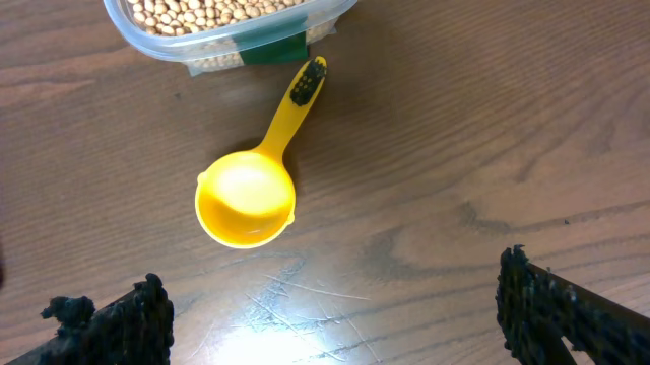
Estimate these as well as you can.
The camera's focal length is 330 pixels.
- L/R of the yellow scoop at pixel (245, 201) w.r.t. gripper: left
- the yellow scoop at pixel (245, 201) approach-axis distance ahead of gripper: 129 mm
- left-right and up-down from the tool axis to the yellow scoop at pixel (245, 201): 54 mm to the left and 36 mm down
